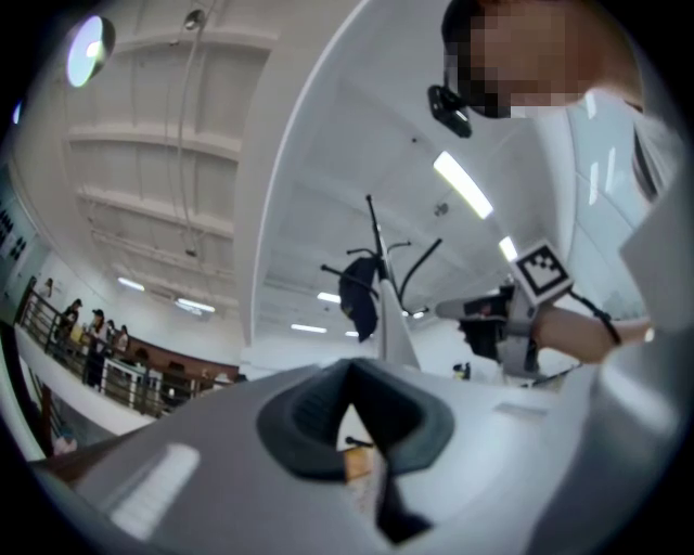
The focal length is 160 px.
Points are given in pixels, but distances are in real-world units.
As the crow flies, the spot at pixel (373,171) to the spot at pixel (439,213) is 1.21 m.
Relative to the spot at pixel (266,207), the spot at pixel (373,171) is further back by 1.21 m.
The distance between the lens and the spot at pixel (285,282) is 4.24 m.
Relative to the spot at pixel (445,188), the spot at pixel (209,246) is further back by 0.55 m.
